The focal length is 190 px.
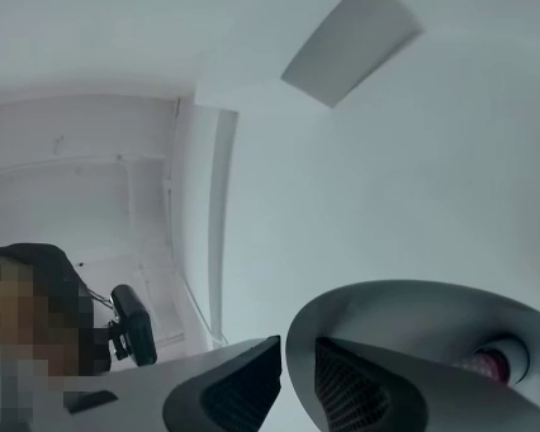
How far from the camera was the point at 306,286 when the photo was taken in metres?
0.43

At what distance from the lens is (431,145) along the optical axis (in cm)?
21.2

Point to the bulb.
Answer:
(496, 362)

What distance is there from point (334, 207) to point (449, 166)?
21.2 centimetres

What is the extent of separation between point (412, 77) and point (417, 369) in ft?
1.21

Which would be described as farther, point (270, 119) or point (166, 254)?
point (166, 254)

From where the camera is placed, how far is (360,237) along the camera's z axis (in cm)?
31.5

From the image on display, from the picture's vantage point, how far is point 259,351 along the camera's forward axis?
0.08m

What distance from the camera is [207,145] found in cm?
77.8

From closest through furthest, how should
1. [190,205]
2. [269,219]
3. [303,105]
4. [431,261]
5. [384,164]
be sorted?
[431,261]
[384,164]
[303,105]
[269,219]
[190,205]

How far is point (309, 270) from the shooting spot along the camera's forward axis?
1.388 feet

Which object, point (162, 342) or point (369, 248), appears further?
point (162, 342)

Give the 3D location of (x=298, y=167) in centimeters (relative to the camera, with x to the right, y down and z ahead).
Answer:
(6.5, -11.3, 44.2)

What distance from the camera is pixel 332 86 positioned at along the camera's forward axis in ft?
0.98

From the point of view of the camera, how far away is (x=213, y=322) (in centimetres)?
99.2

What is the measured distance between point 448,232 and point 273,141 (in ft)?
1.50

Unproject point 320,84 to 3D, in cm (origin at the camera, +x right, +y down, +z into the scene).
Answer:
(7.6, -22.4, 28.9)

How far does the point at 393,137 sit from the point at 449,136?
86mm
